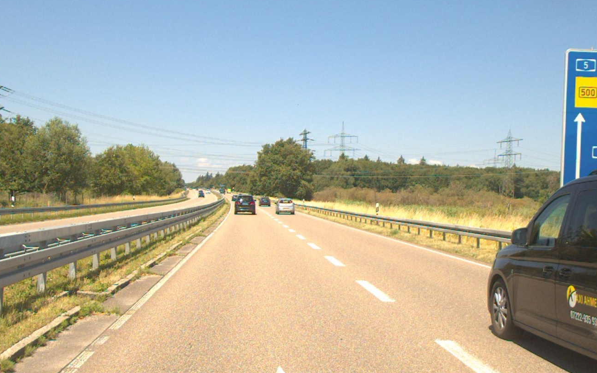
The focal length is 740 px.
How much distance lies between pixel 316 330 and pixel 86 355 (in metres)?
2.69

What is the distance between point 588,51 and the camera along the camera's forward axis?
742 inches

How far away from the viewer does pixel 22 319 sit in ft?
27.2

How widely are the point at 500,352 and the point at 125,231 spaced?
1053 centimetres

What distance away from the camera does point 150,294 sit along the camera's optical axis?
11363mm

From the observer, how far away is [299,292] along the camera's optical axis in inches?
469

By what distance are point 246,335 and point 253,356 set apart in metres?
1.16

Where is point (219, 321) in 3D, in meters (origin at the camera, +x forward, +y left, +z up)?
(9.01, 0.97, -1.57)

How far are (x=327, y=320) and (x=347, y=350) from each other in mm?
1926

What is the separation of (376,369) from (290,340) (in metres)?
1.52

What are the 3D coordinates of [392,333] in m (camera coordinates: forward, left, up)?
(8.39, -1.06, -1.58)

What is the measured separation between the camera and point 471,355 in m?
7.30

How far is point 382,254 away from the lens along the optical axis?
802 inches

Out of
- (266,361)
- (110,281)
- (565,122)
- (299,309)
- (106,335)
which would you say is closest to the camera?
(266,361)

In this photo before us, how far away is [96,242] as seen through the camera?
533 inches

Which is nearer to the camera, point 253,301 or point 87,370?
point 87,370

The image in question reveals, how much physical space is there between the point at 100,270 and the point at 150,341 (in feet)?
22.5

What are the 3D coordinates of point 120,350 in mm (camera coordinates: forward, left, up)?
(7167, 1737, -1531)

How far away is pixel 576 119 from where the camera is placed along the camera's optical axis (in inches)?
742

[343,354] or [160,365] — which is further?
[343,354]

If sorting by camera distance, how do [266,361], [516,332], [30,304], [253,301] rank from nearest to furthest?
[266,361] → [516,332] → [30,304] → [253,301]

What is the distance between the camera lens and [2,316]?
8.24 metres
